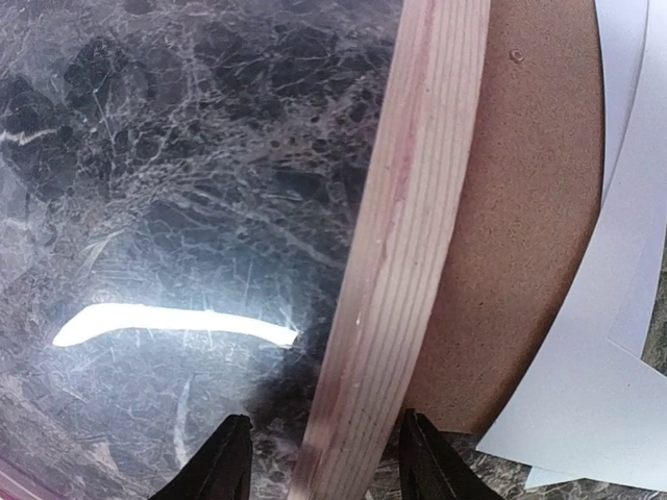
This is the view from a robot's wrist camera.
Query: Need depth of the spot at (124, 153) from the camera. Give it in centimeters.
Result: 9.4 cm
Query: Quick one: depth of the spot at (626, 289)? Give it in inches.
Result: 3.5 in
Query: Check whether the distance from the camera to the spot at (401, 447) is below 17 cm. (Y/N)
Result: Y
